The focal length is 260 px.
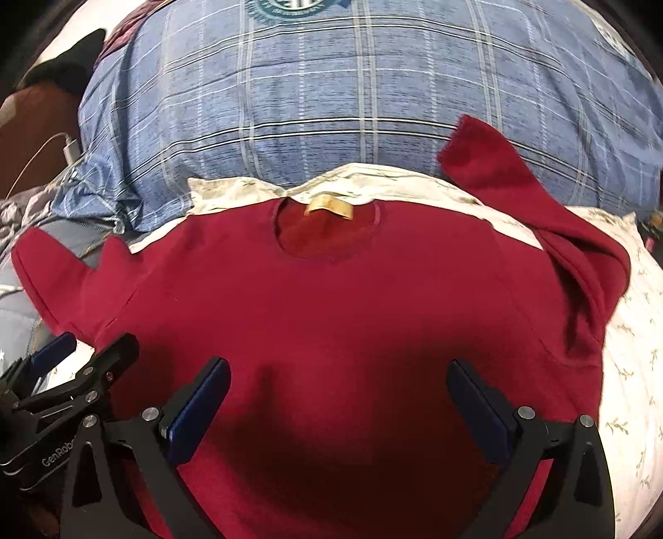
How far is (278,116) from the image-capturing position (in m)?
0.273

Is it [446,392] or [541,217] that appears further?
[541,217]

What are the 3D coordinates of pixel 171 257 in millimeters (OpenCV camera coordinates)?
(-155, -14, 213)

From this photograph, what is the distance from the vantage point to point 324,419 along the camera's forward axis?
11.1 cm

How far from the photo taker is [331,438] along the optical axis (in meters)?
0.104

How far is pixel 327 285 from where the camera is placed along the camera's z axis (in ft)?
0.576

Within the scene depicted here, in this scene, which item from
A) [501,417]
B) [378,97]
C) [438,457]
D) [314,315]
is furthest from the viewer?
[378,97]

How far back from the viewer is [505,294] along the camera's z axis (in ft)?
0.487

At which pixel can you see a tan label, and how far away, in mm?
(330,206), 241 mm

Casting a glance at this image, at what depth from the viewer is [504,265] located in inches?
6.56

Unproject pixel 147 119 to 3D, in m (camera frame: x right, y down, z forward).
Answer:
(-0.308, -0.255, 0.289)

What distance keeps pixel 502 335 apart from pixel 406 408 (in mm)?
75

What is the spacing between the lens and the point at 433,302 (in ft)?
0.504

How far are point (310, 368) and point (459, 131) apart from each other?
282 millimetres

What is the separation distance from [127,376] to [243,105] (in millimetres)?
324

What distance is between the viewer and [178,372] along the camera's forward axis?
134 millimetres

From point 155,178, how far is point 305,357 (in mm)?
382

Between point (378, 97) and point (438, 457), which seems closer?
point (438, 457)

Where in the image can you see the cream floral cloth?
[639, 324]
